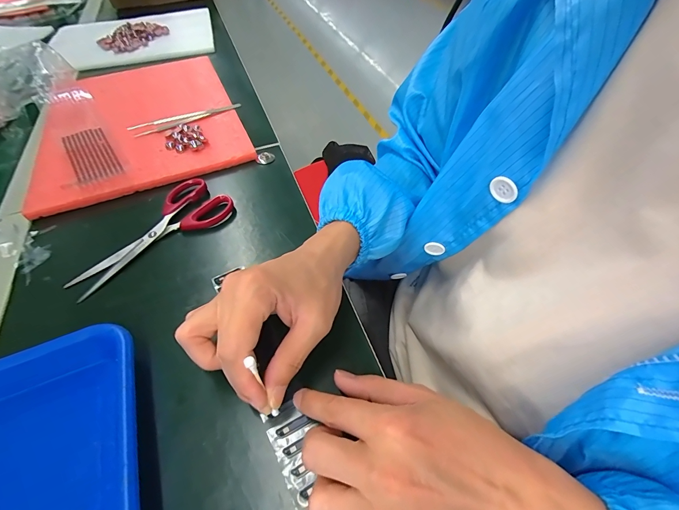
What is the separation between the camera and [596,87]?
167mm

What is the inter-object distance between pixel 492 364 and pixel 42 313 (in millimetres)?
390

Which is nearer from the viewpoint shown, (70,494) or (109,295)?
(70,494)

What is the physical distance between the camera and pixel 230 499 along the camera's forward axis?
208 millimetres

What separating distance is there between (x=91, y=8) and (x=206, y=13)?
0.408 metres

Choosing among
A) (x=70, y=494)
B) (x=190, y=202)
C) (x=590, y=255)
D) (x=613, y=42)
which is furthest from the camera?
(x=190, y=202)

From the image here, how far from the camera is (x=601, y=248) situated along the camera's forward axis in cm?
17.5

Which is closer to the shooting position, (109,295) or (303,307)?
(303,307)

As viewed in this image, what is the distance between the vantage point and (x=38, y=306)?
0.983ft

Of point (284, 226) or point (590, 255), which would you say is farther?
point (284, 226)

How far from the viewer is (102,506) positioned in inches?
8.08

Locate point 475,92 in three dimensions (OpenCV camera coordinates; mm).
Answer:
(102, -123, 246)

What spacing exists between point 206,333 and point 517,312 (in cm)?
21.9

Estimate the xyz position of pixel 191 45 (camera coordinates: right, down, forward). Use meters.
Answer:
(-0.306, -0.434, 0.676)

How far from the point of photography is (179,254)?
0.337 metres

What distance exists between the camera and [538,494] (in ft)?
0.575

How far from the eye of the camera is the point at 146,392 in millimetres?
251

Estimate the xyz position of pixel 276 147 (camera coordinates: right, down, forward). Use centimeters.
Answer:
(-8.7, -14.8, 44.8)

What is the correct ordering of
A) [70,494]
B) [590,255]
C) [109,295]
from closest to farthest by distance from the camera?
[590,255], [70,494], [109,295]

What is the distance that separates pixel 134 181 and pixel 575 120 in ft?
1.397

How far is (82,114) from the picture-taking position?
1.604 feet

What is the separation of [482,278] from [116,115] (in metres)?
0.541

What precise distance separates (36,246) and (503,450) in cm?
46.1
